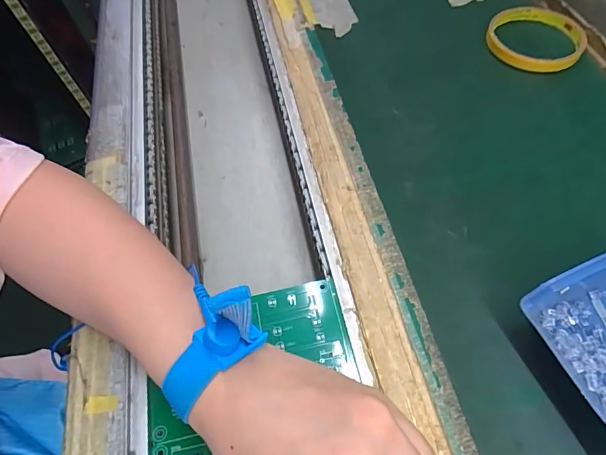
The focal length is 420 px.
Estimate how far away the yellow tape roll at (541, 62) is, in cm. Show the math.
Endpoints: (486, 29), (585, 51)
True size ≈ 9.5 cm
Apparent size = √((585 - 486)² + (51 - 29)²) = 101 px
Depth = focal length × true size / apparent size = 420 × 9.5 / 101 = 39.5 cm
